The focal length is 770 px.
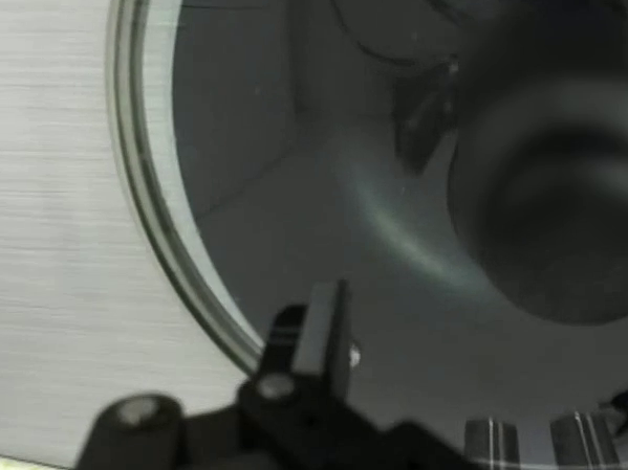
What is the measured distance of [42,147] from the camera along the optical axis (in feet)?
1.270

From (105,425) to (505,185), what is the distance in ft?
0.298

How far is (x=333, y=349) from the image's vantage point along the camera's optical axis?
0.131m

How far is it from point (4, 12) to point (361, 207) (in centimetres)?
18.0

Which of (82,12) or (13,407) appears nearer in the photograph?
(82,12)

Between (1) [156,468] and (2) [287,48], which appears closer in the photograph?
(1) [156,468]

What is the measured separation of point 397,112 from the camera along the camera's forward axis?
31.7cm

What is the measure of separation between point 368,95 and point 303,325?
19.4cm

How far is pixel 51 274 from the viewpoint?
0.422 meters

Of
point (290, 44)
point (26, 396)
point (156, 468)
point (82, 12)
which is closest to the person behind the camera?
point (156, 468)

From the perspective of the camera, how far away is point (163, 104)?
223 mm

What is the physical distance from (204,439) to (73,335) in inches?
13.47

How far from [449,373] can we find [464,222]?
180mm

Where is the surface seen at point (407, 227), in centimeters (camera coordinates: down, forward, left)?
(-0.3, 33.5, -4.1)

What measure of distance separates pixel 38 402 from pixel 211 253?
0.870ft

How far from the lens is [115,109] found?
21.5 cm

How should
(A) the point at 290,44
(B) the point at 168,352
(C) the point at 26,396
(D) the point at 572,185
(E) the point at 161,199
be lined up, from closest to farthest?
(D) the point at 572,185
(E) the point at 161,199
(A) the point at 290,44
(B) the point at 168,352
(C) the point at 26,396

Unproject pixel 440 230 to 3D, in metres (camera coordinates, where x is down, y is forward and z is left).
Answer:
(-0.002, 0.331, -0.055)

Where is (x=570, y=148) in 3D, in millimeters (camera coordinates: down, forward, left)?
(-18, 153, -53)

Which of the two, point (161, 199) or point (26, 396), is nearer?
point (161, 199)

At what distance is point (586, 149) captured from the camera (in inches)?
5.98

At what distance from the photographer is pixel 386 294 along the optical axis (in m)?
0.342

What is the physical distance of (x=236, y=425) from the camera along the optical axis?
116 millimetres
